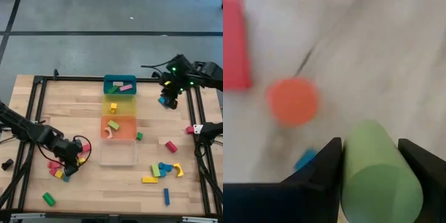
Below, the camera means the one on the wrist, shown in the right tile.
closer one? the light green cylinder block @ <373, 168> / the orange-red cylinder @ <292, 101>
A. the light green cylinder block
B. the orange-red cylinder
A
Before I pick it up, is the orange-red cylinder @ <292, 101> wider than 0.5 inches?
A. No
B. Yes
B
